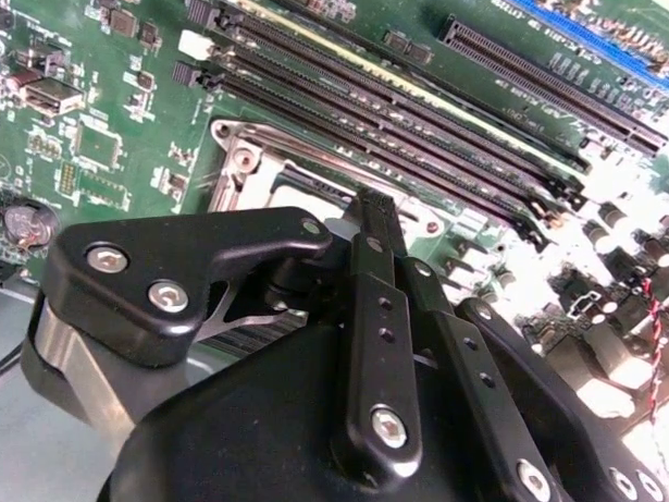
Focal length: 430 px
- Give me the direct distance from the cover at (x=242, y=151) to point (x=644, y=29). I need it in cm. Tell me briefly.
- Roughly 12.7 cm in a straight line.
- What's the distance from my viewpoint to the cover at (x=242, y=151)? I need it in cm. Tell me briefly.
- I'd say 16.4 cm.
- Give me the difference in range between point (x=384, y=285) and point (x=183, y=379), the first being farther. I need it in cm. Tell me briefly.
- Point (x=384, y=285) sits 2.9 cm further back.
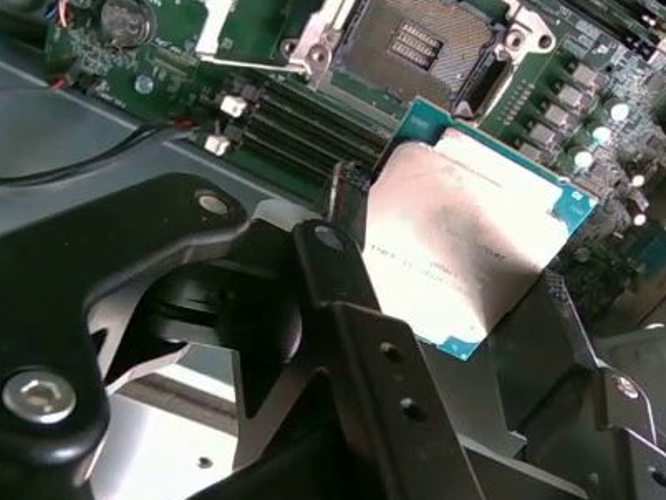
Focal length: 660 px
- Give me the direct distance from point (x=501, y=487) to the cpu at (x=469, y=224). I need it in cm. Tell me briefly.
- Roughly 7.3 cm in a straight line.
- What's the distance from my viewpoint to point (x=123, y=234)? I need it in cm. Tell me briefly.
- I'd say 9.2 cm.
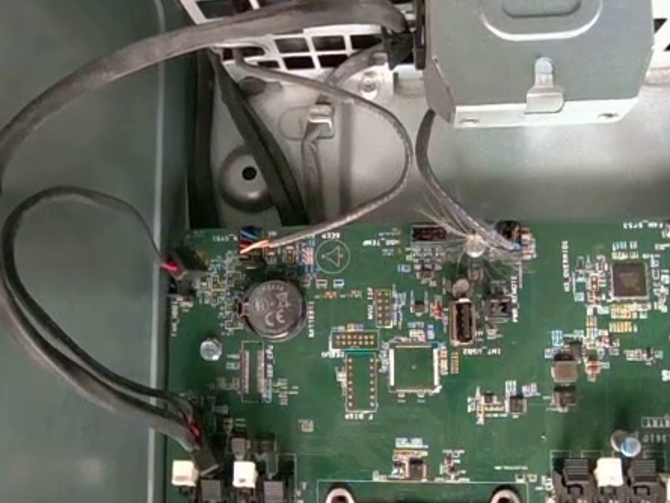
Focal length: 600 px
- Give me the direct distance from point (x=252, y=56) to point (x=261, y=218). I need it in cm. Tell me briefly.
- Roughly 6.0 cm in a straight line.
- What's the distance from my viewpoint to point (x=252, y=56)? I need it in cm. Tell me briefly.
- I'd say 22.4 cm.
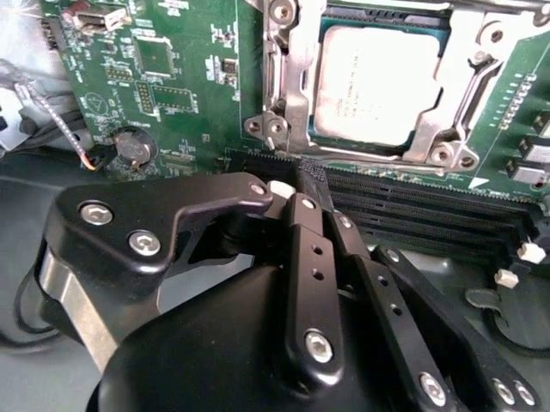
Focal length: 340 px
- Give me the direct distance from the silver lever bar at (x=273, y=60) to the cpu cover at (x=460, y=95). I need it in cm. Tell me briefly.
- Roughly 6.9 cm in a straight line.
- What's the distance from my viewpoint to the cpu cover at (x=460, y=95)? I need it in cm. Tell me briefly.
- I'd say 12.1 cm.
